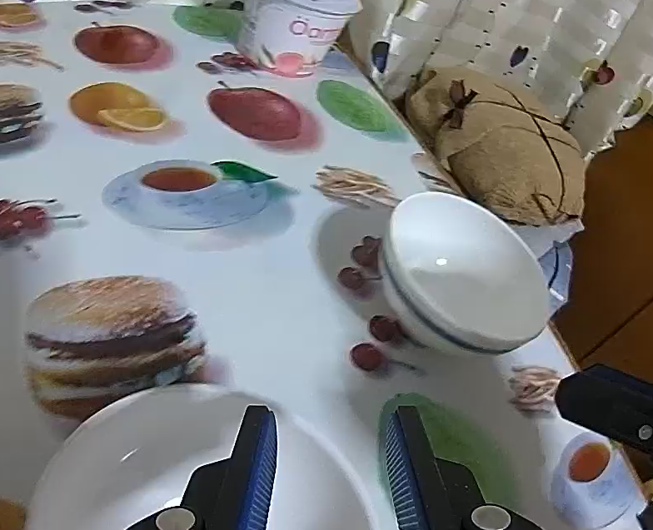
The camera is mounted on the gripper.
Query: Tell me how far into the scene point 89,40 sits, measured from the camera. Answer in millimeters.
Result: 413
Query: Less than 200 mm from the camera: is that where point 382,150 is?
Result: Nope
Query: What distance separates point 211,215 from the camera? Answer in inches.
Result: 12.6
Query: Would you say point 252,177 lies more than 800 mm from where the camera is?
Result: Nope
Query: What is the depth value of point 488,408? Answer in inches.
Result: 11.8
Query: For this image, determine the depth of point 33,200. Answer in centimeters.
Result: 27.4
